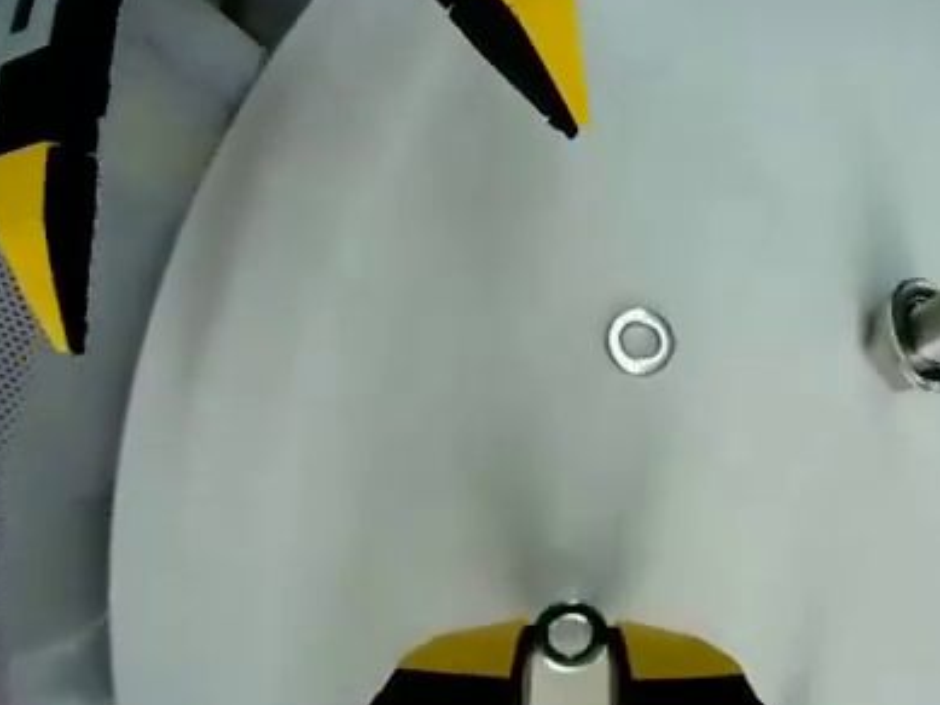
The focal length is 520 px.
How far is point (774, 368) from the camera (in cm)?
14.0
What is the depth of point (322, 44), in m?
0.17
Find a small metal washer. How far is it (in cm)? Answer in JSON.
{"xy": [639, 319], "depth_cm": 14.3}
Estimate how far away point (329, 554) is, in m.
0.13
